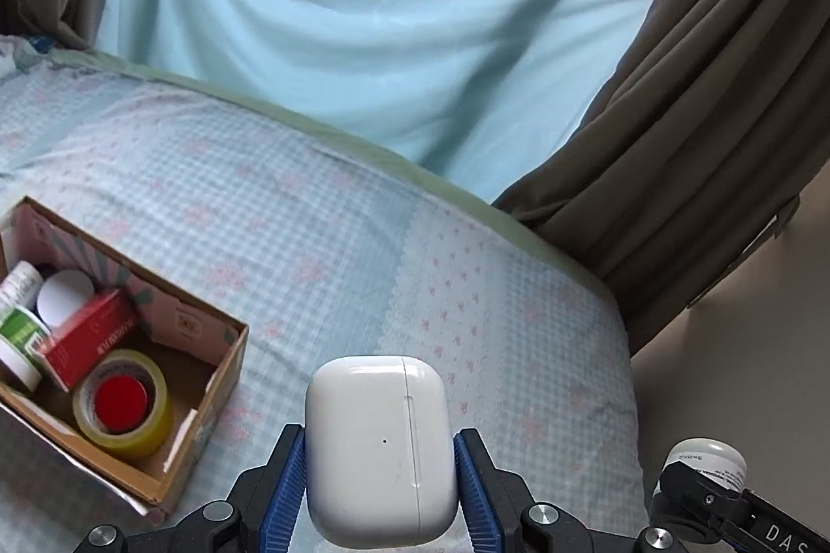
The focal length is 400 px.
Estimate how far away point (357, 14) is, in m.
0.665
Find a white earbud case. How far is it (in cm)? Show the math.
Position in the image: (381, 451)
Opposite edges: (305, 455), (454, 449)
Size in the image = √((454 - 305)² + (455 - 449)²) = 149 px
Real size ≈ 4.0 cm
Distance = focal length × real size / size in the image = 400 × 4.0 / 149 = 10.7 cm
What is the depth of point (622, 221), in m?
0.702
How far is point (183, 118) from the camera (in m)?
0.554
